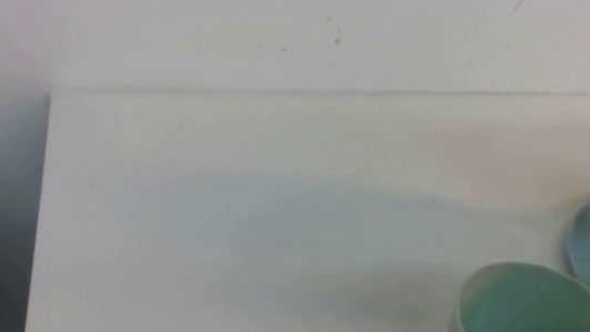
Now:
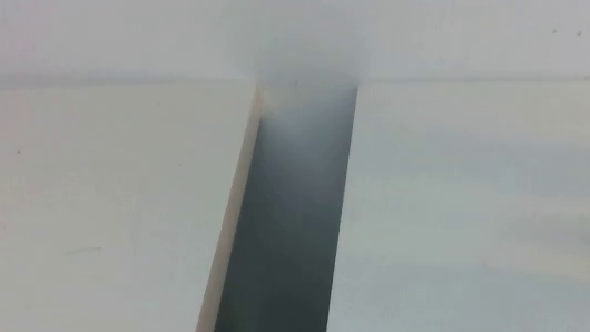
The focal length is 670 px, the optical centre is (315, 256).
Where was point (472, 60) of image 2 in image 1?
[178, 70]
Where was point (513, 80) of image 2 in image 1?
[223, 91]
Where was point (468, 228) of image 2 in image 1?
[169, 293]
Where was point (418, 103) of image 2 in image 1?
[121, 119]
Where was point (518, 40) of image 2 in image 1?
[223, 52]
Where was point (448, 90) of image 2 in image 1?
[154, 102]
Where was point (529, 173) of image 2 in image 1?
[234, 215]
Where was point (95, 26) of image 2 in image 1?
out of view
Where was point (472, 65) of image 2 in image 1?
[178, 74]
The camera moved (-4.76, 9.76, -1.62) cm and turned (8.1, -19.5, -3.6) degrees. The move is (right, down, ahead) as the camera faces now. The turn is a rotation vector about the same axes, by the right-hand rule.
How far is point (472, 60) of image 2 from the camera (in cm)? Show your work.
In image 1: (178, 70)
Lens distortion: small
Corrected for the turn = (178, 70) rotated by (-8.1, 19.5, 3.6) degrees = (418, 170)
Shift in y = 170 - 60 = 110 px
Pixels from centre = 170 - 256 = -86 px
Depth = (focal length × move down - pixels from centre × move ahead) / shift = (670 × 9.76 - (-86) × (-1.62)) / 110 = (6539.2 - 139.32) / 110 = 6399.88 / 110 = 58.2 cm
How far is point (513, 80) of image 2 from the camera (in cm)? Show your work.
In image 1: (223, 91)
Lens distortion: small
Corrected for the turn = (223, 91) rotated by (-8.1, 19.5, 3.6) degrees = (461, 190)
Shift in y = 190 - 80 = 110 px
Pixels from centre = 190 - 256 = -66 px
Depth = (focal length × move down - pixels from centre × move ahead) / shift = (670 × 9.76 - (-66) × (-1.62)) / 110 = (6539.2 - 106.92) / 110 = 6432.28 / 110 = 58.5 cm
